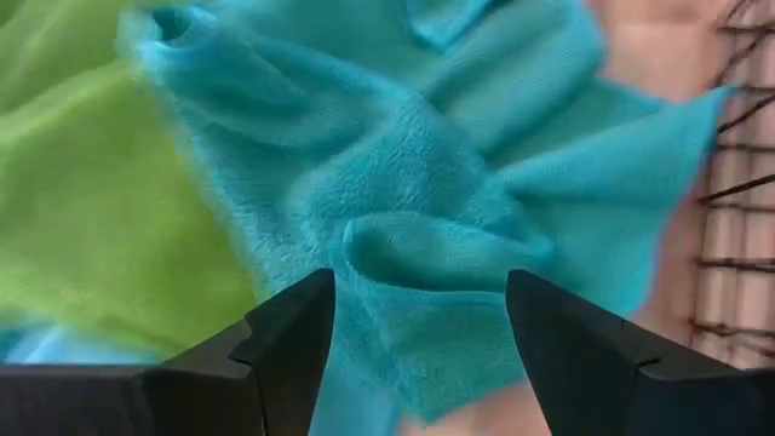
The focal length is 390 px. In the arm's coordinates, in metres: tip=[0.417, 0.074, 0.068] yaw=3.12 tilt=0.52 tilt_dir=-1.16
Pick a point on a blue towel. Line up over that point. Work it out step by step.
Blue towel: at (400, 158)
Spot straight below the gripper: (443, 283)
Gap right in the picture ≈ -0.017 m
Gap up in the picture ≈ 0.050 m
Picture right, in the arm's axes = (cos(yaw), sin(yaw)) = (cos(3.12), sin(3.12)) = (-1.000, 0.022)
Picture up, in the arm's axes = (-sin(yaw), cos(yaw)) = (-0.022, -1.000)
Move = gap right · picture right + gap up · picture up = -0.017 · (-1.000, 0.022) + 0.050 · (-0.022, -1.000) = (0.016, -0.050) m
Goal = tip + move = (0.417, 0.074) + (0.016, -0.050) = (0.433, 0.024) m
Length of the move = √(0.016² + (-0.050)²) = 0.052 m
Lined up before moving (within 0.02 m)? 0.052 ≥ 0.02, so no
